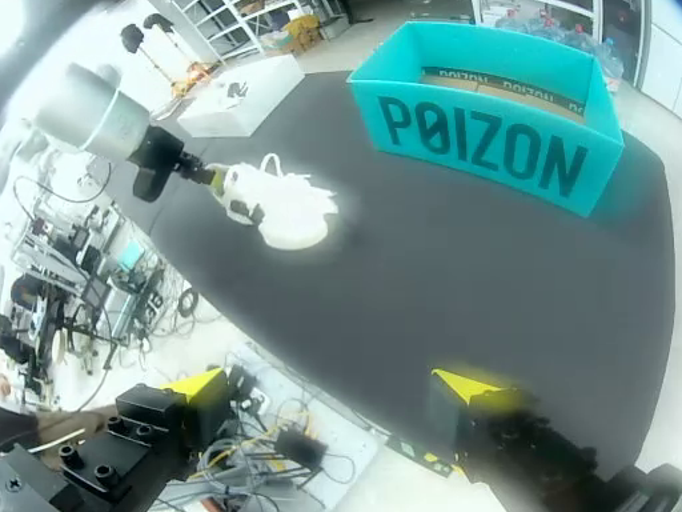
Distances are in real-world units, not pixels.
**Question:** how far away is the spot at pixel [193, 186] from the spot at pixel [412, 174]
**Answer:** Measured point to point, the spot at pixel [412, 174] and the spot at pixel [193, 186] are 0.595 metres apart.

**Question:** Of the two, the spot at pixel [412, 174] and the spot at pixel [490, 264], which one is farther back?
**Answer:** Comparing the spot at pixel [412, 174] with the spot at pixel [490, 264], the object at greater depth is the spot at pixel [412, 174].

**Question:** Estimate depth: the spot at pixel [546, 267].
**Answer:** The range from the camera to the spot at pixel [546, 267] is 0.311 metres.

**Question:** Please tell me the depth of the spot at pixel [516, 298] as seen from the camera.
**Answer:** Seen from the camera, the spot at pixel [516, 298] lies at a depth of 0.312 metres.

